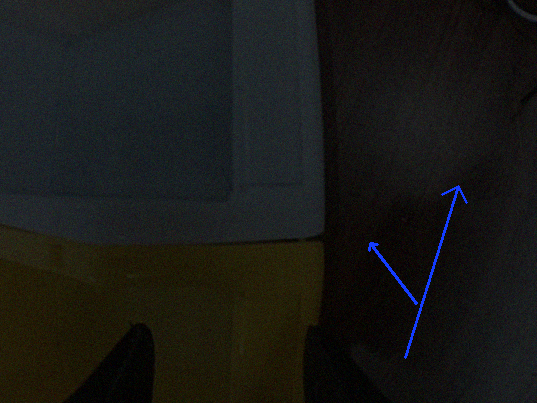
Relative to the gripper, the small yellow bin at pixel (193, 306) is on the left.
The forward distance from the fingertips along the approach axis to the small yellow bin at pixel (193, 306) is 5.0 cm.
